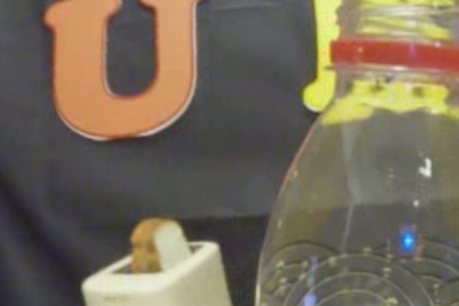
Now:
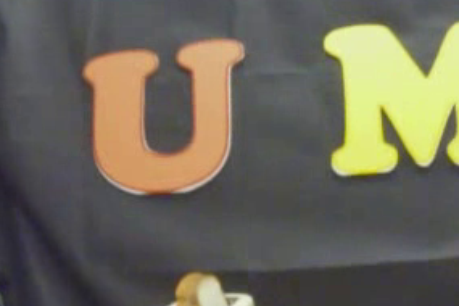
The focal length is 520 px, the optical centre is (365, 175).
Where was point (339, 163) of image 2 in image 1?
[311, 99]
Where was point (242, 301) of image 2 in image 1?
[206, 249]
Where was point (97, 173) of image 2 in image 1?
[58, 120]
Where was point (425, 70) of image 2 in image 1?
[403, 0]
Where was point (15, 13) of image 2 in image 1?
out of view
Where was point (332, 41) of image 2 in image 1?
out of view
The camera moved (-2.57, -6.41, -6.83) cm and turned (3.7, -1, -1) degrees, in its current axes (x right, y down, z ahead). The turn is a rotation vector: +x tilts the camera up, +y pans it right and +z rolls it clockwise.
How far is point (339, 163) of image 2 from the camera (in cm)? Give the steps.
Same point in image 1: (311, 99)
Lens distortion: too large to triangulate
Depth by eye ≈ 90.8 cm
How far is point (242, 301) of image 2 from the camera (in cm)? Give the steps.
Same point in image 1: (206, 249)
Lens distortion: too large to triangulate
Depth by eye ≈ 79.3 cm
